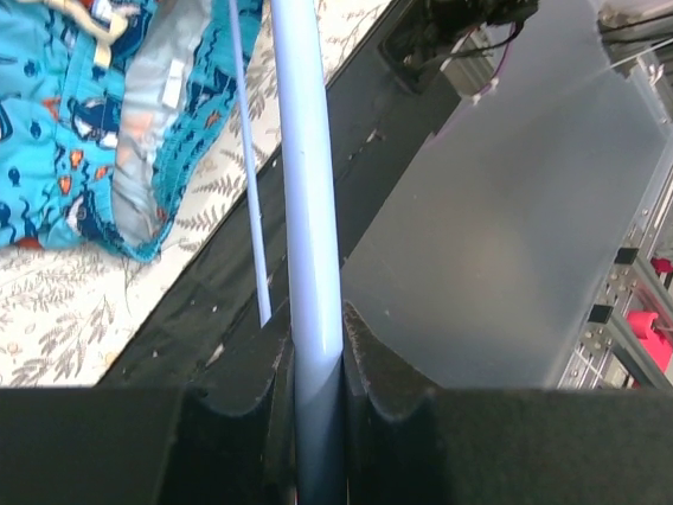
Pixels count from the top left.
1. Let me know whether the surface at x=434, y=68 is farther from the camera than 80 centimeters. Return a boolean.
False
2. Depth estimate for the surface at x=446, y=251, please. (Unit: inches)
It's 21 inches away.
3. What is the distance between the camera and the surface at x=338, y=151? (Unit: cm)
Somewhere near 46 centimeters.
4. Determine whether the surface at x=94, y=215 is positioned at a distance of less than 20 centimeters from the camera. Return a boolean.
False
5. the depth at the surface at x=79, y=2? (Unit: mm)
Its depth is about 323 millimeters.
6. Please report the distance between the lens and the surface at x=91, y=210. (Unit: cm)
Roughly 30 centimeters from the viewpoint.
